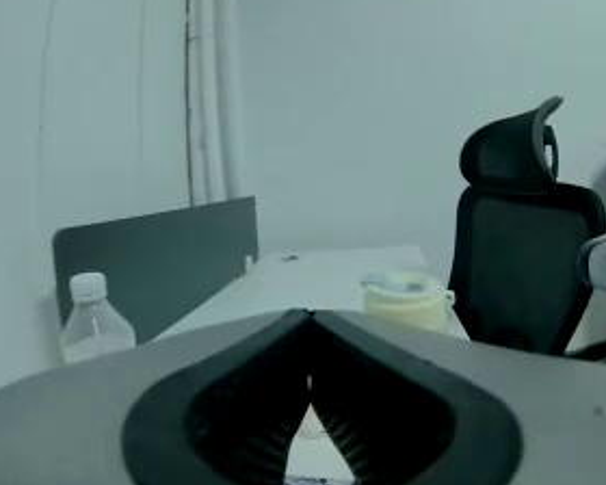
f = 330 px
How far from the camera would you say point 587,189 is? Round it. 36 cm
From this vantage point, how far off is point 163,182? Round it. 85 cm
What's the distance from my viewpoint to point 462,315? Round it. 76 cm
